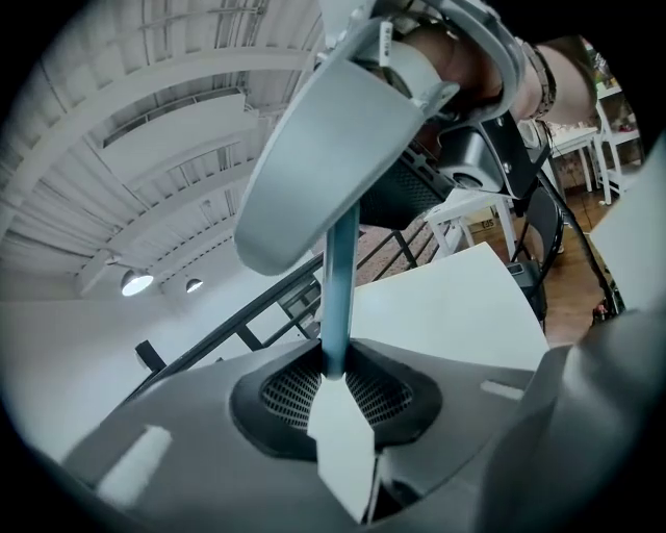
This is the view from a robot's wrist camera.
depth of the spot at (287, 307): 19.5 ft
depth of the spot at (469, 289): 1.0 ft
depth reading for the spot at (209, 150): 4.2 ft
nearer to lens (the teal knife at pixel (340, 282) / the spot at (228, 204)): the teal knife at pixel (340, 282)
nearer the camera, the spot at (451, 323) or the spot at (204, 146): the spot at (451, 323)
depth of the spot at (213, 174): 6.7 ft
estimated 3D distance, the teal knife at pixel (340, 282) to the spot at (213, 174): 10.4 ft
